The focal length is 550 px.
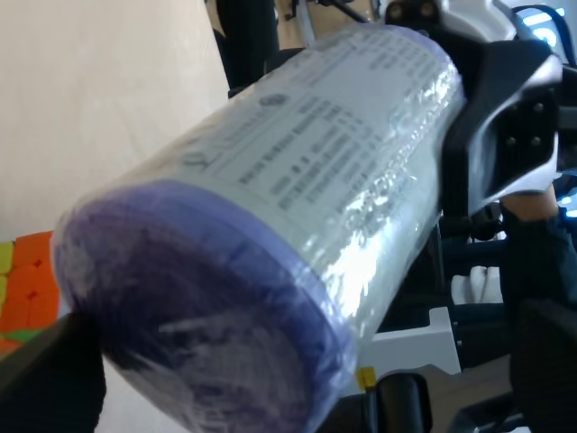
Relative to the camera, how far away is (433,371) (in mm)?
542

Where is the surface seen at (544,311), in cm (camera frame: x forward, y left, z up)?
(10.8, -4.9, -1.8)

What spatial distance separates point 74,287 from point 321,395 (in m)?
0.054

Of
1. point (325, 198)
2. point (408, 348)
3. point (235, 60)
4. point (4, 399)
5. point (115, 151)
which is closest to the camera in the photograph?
point (4, 399)

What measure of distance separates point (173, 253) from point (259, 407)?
36mm

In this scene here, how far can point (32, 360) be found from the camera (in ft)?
0.310

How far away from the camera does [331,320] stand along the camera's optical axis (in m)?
0.095

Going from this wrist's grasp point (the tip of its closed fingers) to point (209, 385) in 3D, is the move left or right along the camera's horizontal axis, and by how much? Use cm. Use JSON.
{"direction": "left", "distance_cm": 2.0}

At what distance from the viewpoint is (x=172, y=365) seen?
0.111m

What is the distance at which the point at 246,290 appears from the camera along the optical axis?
0.091 meters

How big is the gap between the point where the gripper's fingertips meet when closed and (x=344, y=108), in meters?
0.054

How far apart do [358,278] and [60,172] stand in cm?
32.3

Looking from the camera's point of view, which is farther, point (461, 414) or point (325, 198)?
point (461, 414)

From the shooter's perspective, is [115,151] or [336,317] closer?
[336,317]

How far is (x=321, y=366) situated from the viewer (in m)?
0.095

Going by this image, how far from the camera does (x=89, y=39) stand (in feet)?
1.457

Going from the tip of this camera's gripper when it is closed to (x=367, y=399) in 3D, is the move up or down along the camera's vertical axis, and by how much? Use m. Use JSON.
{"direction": "down", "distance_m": 0.149}

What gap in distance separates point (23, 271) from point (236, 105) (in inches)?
8.20

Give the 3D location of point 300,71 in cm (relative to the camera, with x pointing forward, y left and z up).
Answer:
(13.9, -0.2, 3.7)

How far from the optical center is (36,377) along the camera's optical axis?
0.092 metres

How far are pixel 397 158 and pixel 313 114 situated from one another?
2.2 centimetres

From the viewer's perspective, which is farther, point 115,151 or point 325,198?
point 115,151

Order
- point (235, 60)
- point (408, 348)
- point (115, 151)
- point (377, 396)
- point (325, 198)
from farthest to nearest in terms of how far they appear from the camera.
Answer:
point (235, 60)
point (408, 348)
point (377, 396)
point (115, 151)
point (325, 198)

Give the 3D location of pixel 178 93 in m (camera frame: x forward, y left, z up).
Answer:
(0.589, 0.121, 0.133)

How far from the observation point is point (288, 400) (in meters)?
0.101

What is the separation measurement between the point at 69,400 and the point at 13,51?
320mm

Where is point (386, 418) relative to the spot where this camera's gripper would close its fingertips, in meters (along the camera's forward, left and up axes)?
(0.404, -0.086, -0.162)
